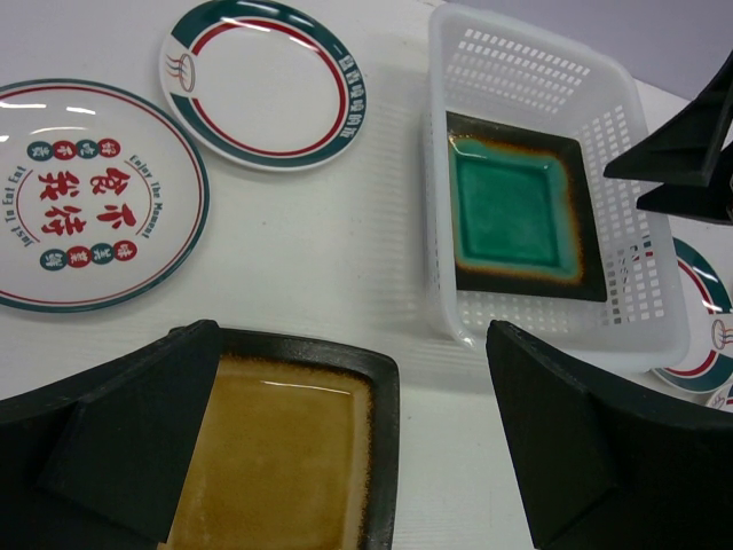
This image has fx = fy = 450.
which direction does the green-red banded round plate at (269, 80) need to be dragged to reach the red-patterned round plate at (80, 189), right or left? left
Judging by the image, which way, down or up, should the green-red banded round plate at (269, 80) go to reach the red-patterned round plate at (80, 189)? down
